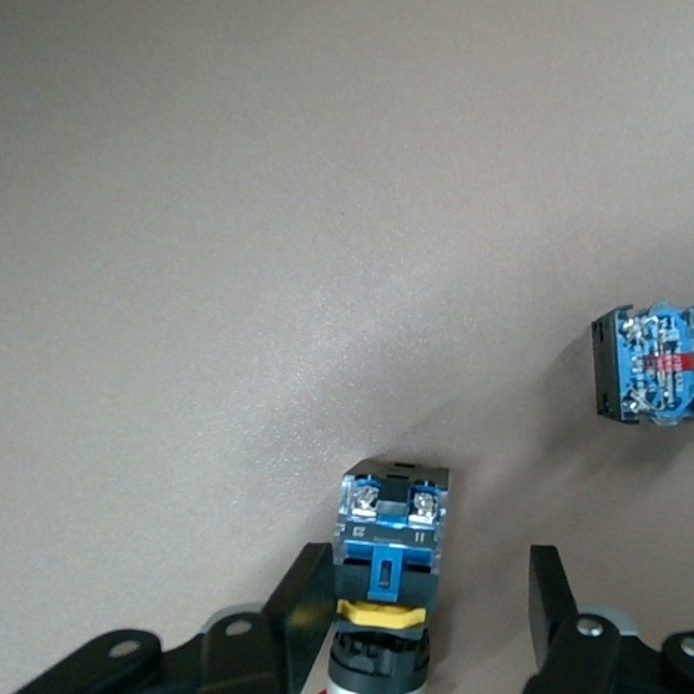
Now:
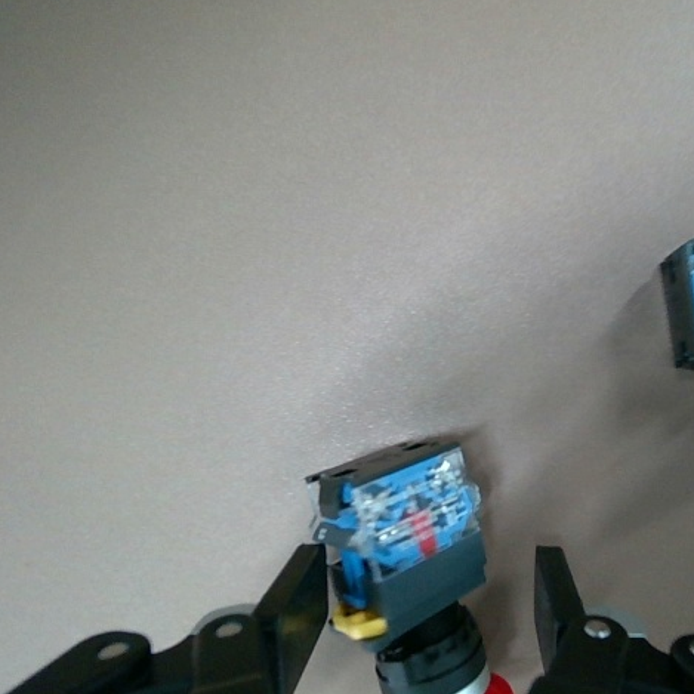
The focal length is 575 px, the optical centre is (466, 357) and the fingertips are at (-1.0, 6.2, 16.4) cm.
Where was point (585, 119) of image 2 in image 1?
[539, 188]
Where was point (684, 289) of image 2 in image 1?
[610, 348]
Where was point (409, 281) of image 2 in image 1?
[367, 314]
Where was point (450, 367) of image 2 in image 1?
[398, 396]
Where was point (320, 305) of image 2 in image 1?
[281, 327]
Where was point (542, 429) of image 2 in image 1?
[478, 460]
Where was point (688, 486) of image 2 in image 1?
[602, 519]
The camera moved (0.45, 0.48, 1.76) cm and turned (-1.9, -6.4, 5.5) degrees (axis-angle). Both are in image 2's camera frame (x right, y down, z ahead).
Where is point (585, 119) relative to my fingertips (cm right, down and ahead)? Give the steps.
In image 1: (539, 188)
Lens distortion: small
With the camera's turn undone = (539, 188) rotated by (1.9, 6.4, -5.5) degrees = (588, 154)
Disparity in y = 154 - 119 = 35 px
Pixels from centre = 154 - 357 = -203 px
Depth = (focal length * move down - pixels from centre * move ahead) / disparity = (575 * 0.48 - (-203) * 1.76) / 35 = (276 - (-357.28)) / 35 = 633.28 / 35 = 18.1 cm
Right of the camera = (x - centre x) * depth / focal length = (585 - 466) * 18.1 / 575 = 3.7 cm
Down from the camera = (y - centre y) * depth / focal length = (119 - 357) * 18.1 / 575 = -7.5 cm
From the fingertips = (right, down, depth) - fingertips = (3.7, -7.5, 18.1) - (-1.0, 6.2, 16.4) = (4.7, -13.7, 1.7) cm
Between the fingers? no
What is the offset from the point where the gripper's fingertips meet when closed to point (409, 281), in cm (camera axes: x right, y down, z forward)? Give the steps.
In image 1: (367, 314)
Lens distortion: small
With the camera's turn undone = (367, 314) rotated by (1.9, 6.4, -5.5) degrees = (427, 302)
Disparity in y = 302 - 281 = 21 px
Pixels from centre = 302 - 357 = -55 px
Depth = (focal length * move down - pixels from centre * move ahead) / disparity = (575 * 0.48 - (-55) * 1.76) / 21 = (276 - (-96.8)) / 21 = 372.8 / 21 = 17.8 cm
Right of the camera = (x - centre x) * depth / focal length = (409 - 466) * 17.8 / 575 = -1.8 cm
Down from the camera = (y - centre y) * depth / focal length = (281 - 357) * 17.8 / 575 = -2.4 cm
From the fingertips = (right, down, depth) - fingertips = (-1.8, -2.4, 17.8) - (-1.0, 6.2, 16.4) = (-0.8, -8.6, 1.4) cm
Between the fingers? no
